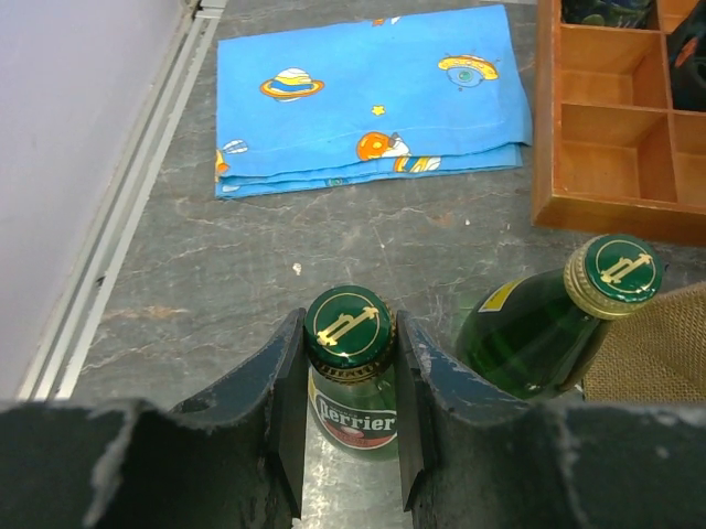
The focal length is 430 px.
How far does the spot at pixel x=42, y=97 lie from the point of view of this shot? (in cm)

34.6

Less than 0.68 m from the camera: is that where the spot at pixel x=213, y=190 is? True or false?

True.

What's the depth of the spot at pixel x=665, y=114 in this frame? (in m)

0.327

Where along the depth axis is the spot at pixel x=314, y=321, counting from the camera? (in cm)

12.7

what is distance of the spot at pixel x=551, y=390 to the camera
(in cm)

22.9

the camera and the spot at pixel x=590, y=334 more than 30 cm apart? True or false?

False.

